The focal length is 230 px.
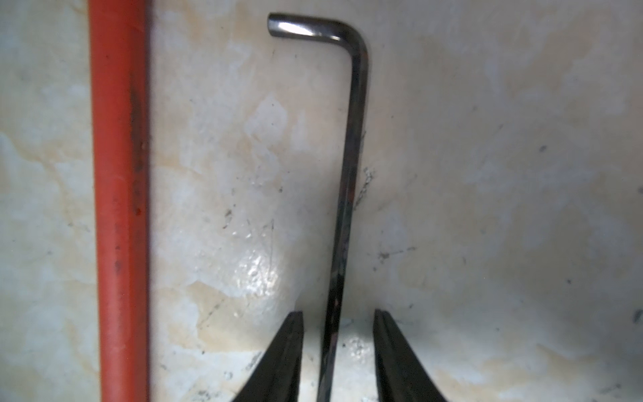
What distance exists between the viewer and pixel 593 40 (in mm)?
80

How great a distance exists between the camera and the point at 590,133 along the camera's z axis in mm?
84

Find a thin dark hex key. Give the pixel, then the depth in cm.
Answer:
(348, 191), 8.5 cm

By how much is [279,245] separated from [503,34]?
0.352ft

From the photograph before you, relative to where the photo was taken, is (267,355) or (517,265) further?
(517,265)

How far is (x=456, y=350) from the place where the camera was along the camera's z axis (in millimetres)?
94

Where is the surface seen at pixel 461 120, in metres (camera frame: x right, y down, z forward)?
(0.049, -0.026, 0.083)

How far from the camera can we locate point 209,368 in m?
0.09

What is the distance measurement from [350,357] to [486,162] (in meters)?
0.09

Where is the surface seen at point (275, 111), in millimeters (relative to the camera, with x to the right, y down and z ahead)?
(-19, -29, 82)

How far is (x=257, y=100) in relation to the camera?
81 millimetres

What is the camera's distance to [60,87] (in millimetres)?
80

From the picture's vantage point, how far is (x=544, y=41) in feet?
0.26

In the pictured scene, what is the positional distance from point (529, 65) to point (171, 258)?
149 mm

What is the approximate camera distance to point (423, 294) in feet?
0.30

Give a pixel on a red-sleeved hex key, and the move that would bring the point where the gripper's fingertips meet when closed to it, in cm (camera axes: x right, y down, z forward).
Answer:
(120, 209), offset (-7.2, -4.7, -1.8)

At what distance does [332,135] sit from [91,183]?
9.2 centimetres
